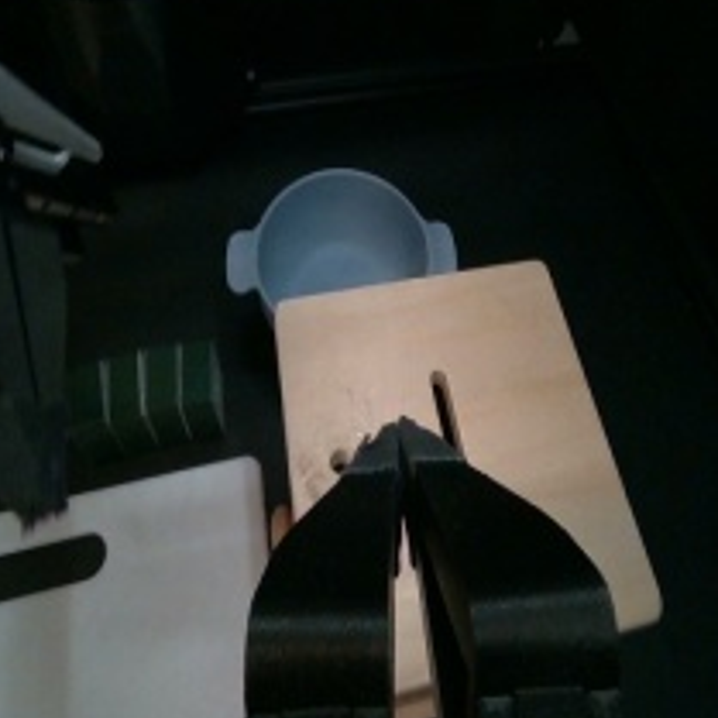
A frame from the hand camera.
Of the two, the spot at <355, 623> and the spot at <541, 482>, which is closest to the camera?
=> The spot at <355, 623>
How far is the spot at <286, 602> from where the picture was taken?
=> ~0.073 m
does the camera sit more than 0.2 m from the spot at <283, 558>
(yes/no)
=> No
